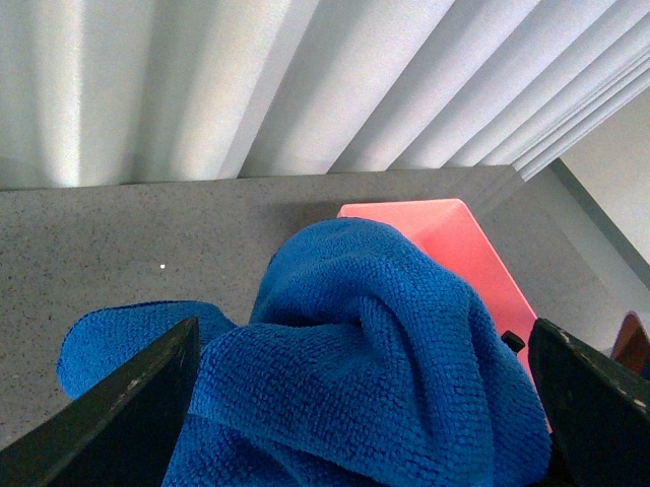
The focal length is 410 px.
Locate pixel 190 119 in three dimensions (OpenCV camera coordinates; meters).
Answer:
(-0.154, -0.149, 0.462)

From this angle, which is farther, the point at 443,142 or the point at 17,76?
the point at 443,142

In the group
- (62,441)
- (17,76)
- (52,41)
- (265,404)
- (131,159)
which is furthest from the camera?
(131,159)

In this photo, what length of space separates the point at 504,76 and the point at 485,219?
0.29 meters

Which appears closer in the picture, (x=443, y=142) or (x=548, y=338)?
(x=548, y=338)

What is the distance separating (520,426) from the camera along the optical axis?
0.09m

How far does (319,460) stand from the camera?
0.293ft

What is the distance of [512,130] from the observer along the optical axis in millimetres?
826

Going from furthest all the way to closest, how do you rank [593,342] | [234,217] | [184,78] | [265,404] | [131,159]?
[593,342]
[234,217]
[131,159]
[184,78]
[265,404]

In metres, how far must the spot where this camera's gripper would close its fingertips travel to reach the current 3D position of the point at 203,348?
0.04

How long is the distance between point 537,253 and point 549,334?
86.7 cm

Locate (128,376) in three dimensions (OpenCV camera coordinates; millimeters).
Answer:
(-37, 24, 76)

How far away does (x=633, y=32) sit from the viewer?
703 millimetres

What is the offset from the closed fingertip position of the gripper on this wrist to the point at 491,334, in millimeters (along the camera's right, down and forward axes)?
(33, 0, 1)

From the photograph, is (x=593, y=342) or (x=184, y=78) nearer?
(x=184, y=78)

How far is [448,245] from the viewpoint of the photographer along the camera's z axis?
62.3 cm

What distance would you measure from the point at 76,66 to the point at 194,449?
0.36 meters

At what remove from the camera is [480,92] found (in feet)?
2.25

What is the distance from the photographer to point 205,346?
0.10 m

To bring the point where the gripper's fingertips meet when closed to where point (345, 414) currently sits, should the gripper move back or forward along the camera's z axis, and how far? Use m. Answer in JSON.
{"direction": "back", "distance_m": 0.019}

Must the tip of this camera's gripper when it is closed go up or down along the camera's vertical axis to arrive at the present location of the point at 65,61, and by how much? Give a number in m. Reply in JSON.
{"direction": "up", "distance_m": 0.179}

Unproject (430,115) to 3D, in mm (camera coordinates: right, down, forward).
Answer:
(166, -212, 639)

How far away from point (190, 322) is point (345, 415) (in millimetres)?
40

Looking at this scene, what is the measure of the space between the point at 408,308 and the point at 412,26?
46.0 centimetres

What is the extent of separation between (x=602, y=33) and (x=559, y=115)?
197 mm

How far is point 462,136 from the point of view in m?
0.74

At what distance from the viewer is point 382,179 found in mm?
776
